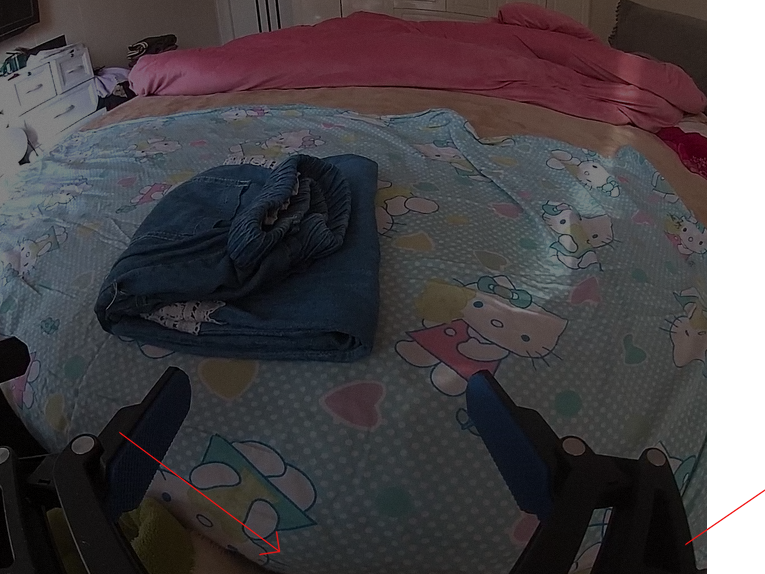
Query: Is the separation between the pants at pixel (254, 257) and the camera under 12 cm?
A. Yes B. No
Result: B
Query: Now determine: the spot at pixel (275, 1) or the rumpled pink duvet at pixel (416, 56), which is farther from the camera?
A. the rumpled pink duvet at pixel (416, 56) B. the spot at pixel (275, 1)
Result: B
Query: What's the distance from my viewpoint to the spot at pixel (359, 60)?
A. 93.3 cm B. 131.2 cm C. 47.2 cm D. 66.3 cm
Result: D
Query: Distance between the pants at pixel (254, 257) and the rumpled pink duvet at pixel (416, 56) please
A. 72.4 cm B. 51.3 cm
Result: A
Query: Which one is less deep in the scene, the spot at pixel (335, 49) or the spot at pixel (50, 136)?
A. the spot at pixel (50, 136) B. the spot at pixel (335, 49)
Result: B
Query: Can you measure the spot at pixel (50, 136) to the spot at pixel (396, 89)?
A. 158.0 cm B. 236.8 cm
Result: A
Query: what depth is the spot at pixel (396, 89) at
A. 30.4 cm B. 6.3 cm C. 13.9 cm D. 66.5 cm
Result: D
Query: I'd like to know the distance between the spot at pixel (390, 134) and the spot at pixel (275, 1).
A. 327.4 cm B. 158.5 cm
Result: A
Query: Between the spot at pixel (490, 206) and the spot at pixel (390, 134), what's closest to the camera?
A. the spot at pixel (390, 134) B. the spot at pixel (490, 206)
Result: B
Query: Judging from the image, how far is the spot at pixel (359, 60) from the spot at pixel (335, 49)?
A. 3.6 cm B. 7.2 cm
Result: B
